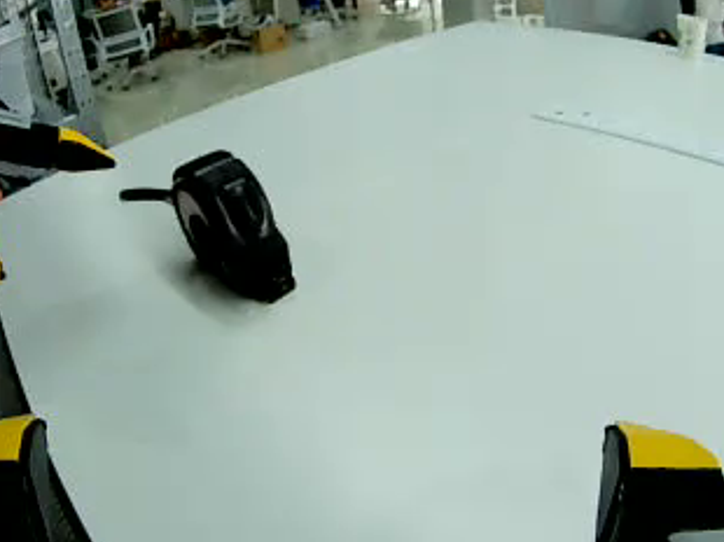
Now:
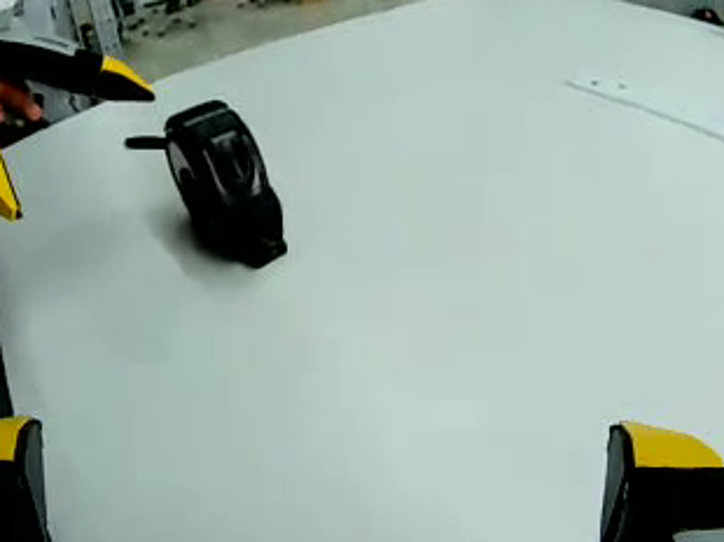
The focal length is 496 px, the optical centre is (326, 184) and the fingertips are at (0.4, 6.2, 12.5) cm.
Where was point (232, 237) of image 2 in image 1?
[243, 276]
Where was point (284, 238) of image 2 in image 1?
[292, 275]
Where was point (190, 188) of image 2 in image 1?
[200, 233]
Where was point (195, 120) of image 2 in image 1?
[204, 169]
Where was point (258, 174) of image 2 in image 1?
[266, 216]
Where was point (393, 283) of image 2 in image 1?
[398, 308]
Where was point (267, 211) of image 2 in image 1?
[275, 251]
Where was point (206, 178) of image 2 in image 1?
[219, 223]
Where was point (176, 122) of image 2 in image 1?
[185, 172]
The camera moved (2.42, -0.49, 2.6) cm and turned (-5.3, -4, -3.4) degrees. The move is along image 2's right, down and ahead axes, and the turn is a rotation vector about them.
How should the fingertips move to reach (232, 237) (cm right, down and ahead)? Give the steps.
Match in image 1: (243, 276)
Lens distortion: small
Corrected for the turn = (243, 276) rotated by (5.3, 4, 3.4) degrees = (275, 225)
Parallax in x = 275 - 232 = 43 px
Pixels from centre = 275 - 326 = -51 px
Depth = (focal length * move right - pixels from centre * move ahead) / parallax = (496 * 2.42 - (-51) * 2.6) / 43 = (1200.32 - (-132.6)) / 43 = 1332.92 / 43 = 31.0 cm
Right of the camera ≈ -6.0 cm
Down from the camera ≈ 3.4 cm
From the fingertips = (right, down, depth) - fingertips = (-6.0, 3.4, 31.0) - (0.4, 6.2, 12.5) = (-6.4, -2.8, 18.5) cm
If I closed now, would that point be between the fingertips? no
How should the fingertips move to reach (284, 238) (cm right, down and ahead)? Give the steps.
Match in image 1: (292, 275)
Lens distortion: small
Corrected for the turn = (292, 275) rotated by (5.3, 4, 3.4) degrees = (323, 227)
Parallax in x = 323 - 284 = 39 px
Pixels from centre = 323 - 326 = -3 px
Depth = (focal length * move right - pixels from centre * move ahead) / parallax = (496 * 2.42 - (-3) * 2.6) / 39 = (1200.32 - (-7.8)) / 39 = 1208.12 / 39 = 31.0 cm
Right of the camera = (x - centre x) * depth / focal length = (284 - 326) * 31.0 / 496 = -2.6 cm
Down from the camera = (y - centre y) * depth / focal length = (238 - 184) * 31.0 / 496 = 3.4 cm
From the fingertips = (right, down, depth) - fingertips = (-2.6, 3.4, 31.0) - (0.4, 6.2, 12.5) = (-3.0, -2.8, 18.5) cm
If I closed now, would that point be between the fingertips? no
